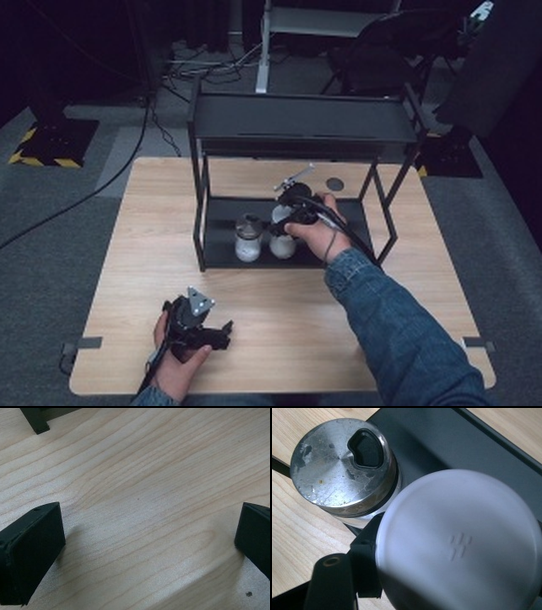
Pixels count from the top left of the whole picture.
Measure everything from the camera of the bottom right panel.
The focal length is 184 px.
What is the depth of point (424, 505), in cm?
6.3
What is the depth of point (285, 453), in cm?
23.1
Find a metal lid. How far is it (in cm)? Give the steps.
Position in the image: (343, 467)
Opposite edges: (322, 509), (374, 425)
Apparent size = √((374 - 322)² + (509 - 425)²) = 99 px
Actual size ≈ 5.4 cm
Distance = focal length · actual size / apparent size = 184 · 5.4 / 99 = 10.0 cm
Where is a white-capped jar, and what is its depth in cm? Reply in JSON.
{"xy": [458, 538], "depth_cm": 6.0}
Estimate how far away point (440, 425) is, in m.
0.23
